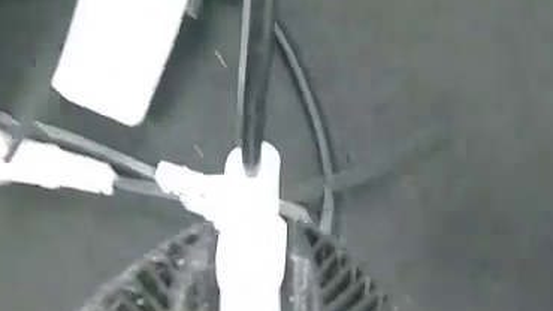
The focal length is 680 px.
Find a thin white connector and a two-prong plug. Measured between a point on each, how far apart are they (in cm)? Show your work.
Thin white connector: pixel (17, 162), depth ≈ 22.2 cm
Two-prong plug: pixel (127, 14), depth ≈ 20.4 cm
Offset in the image plane ≈ 6.0 cm
Depth offset = 22.2 - 20.4 = 1.8 cm
Total distance = √(offset in the image plane² + depth offset²) = √(6.0² + 1.8²) = 6.3 cm
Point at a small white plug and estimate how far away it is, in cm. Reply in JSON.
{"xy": [250, 305], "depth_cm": 12.3}
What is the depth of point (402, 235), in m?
0.244
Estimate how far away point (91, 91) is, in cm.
20.6
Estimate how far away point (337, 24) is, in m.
0.234
